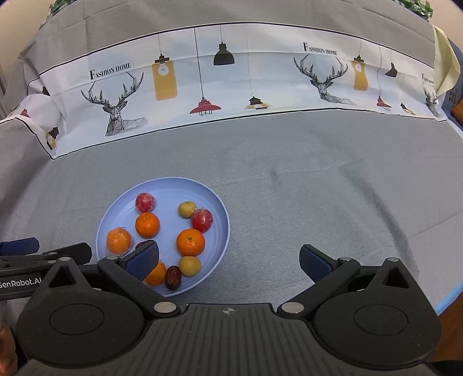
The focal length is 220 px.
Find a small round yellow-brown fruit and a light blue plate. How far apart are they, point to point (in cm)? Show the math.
Small round yellow-brown fruit: pixel (190, 264), depth ≈ 26.1 cm
Light blue plate: pixel (169, 192), depth ≈ 35.0 cm
Difference across the image ≈ 10.3 cm
Depth difference = 35.0 − 26.1 = 8.9 cm
Straight-line distance = √(difference across the image² + depth difference²) = √(10.3² + 8.9²) = 13.6 cm
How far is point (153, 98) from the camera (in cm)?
53.4
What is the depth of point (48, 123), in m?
0.430
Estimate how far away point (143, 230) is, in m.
0.291
